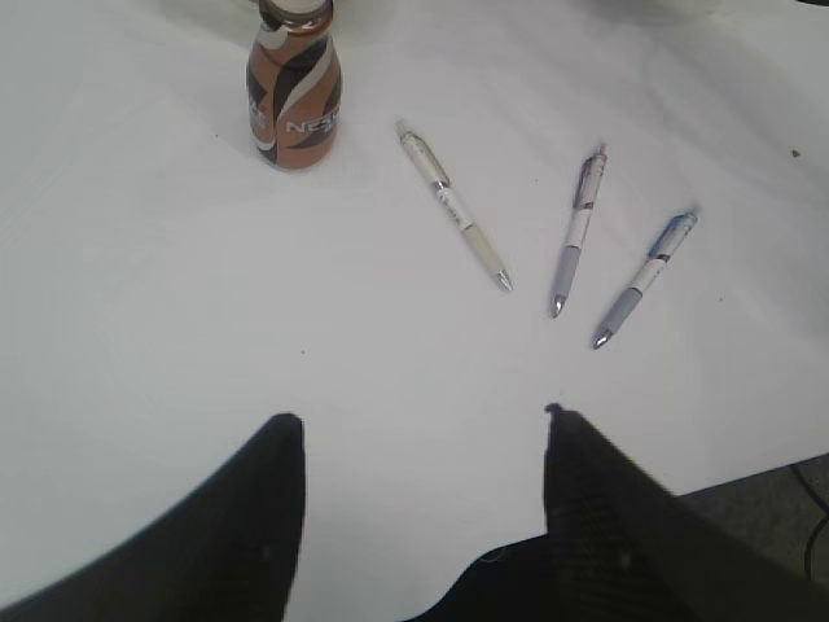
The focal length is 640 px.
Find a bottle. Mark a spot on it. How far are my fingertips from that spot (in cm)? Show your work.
Where the fingertips would meet: at (427, 457), depth ≈ 12.0 cm
Bottle: at (294, 84), depth ≈ 35.7 cm
Ahead = object depth − fingertip depth = 35.7 − 12.0 = 23.7 cm
Right of the fingertips ≈ -7.0 cm
Down from the fingertips ≈ -14.6 cm
Distance = √(ahead² + right² + down²) = √(23.7² + (-7.0)² + (-14.6)²) = 28.7 cm
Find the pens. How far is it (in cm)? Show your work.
Position in the image: (455, 209)
Opposite edges: (399, 121), (511, 290)
Size in the image = √((511 − 399)² + (290 − 121)²) = 203 px
Actual size ≈ 15.0 cm
Distance = focal length × actual size ÷ size in the image = 640 × 15.0 ÷ 203 = 47.3 cm
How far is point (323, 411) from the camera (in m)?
0.41
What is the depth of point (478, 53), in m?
0.51
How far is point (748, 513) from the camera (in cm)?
109.9
